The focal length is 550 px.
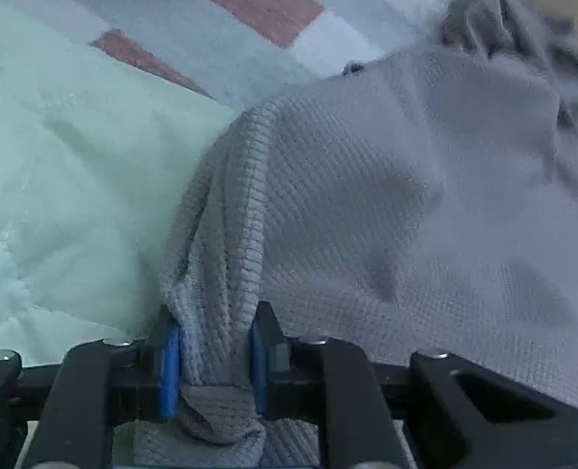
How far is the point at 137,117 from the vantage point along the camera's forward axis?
0.196m

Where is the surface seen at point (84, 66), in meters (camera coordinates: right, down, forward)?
(-0.078, -0.064, 0.193)

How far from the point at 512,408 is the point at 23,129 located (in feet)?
0.544

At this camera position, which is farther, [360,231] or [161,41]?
[161,41]

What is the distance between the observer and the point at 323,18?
32.8cm

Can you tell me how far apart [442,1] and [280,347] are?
0.410 m

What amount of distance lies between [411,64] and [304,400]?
205 mm

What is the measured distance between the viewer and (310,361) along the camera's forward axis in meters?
0.106

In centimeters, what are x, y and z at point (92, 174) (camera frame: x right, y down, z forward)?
(-6.6, -2.0, 17.7)

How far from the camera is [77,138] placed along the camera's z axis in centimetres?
17.9

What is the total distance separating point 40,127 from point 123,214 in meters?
0.043

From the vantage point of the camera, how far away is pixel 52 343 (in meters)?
0.150

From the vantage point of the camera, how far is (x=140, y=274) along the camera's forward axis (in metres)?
0.173

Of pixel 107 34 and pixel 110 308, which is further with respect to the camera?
pixel 107 34

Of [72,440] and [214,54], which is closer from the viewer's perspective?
[72,440]

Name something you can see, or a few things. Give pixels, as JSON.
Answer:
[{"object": "grey knit garment", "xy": [463, 213]}]

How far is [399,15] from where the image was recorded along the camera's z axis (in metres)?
0.374

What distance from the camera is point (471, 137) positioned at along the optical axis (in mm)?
286
